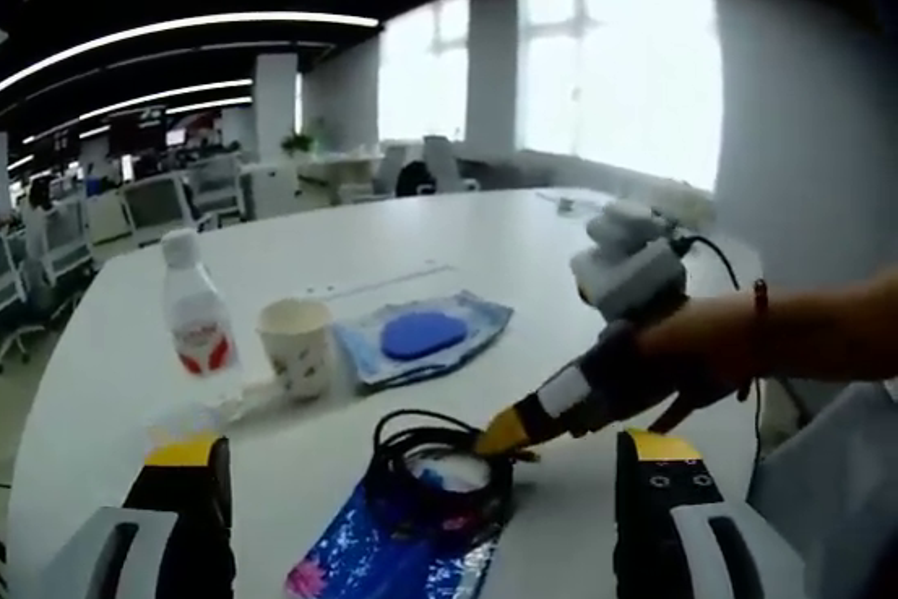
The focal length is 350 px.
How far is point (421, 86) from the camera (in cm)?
355.8
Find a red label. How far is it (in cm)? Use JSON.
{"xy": [216, 354], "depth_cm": 24.4}
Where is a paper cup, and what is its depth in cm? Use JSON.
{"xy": [294, 348], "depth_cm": 27.9}
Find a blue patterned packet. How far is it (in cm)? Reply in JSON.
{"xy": [387, 567], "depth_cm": 15.9}
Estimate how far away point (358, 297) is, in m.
0.51
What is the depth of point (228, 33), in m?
3.36
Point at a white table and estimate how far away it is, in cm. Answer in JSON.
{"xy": [346, 242], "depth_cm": 74.5}
